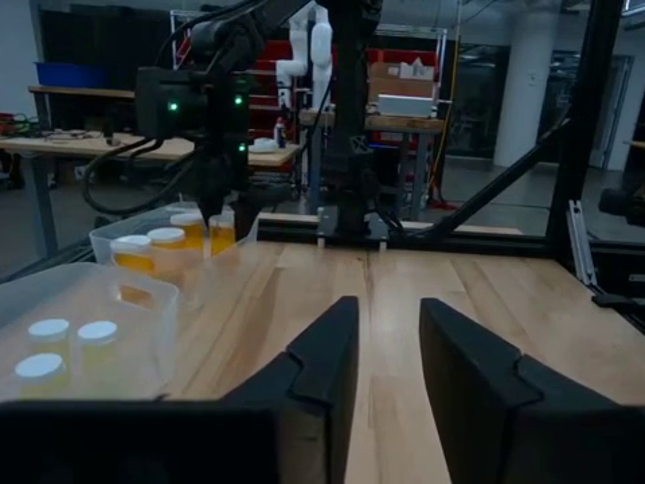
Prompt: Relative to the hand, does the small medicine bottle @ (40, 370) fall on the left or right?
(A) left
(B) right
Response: (A)

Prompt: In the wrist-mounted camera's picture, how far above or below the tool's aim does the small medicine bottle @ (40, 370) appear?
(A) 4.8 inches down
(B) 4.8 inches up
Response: (A)

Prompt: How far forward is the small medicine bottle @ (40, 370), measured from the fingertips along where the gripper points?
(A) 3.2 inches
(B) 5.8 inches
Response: (B)

